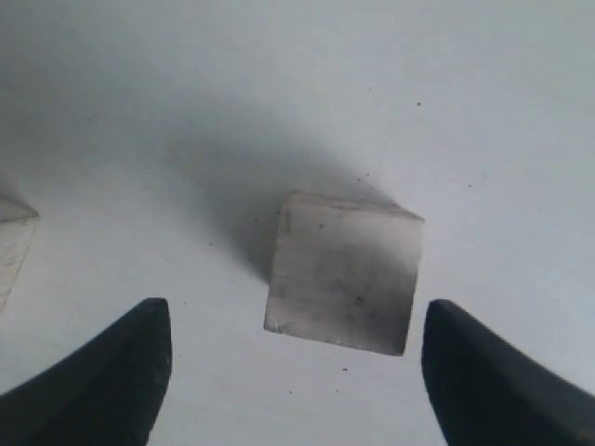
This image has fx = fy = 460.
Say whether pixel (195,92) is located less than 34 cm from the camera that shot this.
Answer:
yes
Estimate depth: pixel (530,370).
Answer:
About 8.4 cm.
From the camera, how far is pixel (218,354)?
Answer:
Its depth is about 17.6 cm.
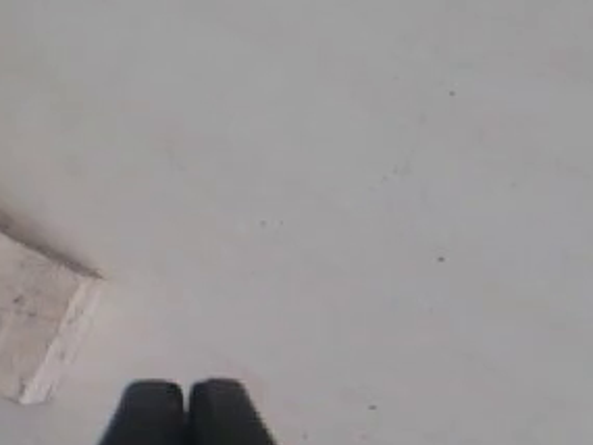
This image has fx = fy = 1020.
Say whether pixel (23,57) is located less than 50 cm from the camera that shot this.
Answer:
yes
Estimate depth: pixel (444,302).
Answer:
About 32.2 cm.
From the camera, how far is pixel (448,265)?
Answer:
Its depth is about 32.3 cm.
